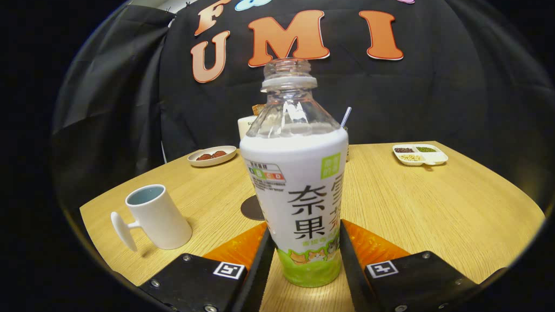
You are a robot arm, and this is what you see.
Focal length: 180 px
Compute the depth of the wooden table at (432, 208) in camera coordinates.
Approximately 18.4 cm.
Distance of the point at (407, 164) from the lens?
33.7 cm from the camera.
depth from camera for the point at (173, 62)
Close to 84.8 cm.
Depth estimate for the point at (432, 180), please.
Close to 25.4 cm.
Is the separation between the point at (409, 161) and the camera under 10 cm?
no
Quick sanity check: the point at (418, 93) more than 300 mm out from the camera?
yes
